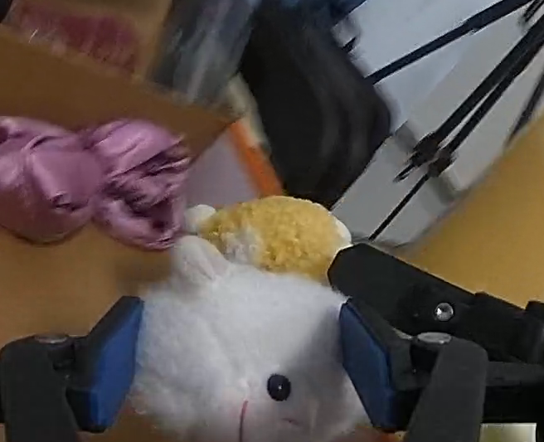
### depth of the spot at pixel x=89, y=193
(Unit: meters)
0.284 meters

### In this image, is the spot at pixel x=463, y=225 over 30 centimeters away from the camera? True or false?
true

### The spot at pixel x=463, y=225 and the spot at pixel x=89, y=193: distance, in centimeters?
29.6 centimeters

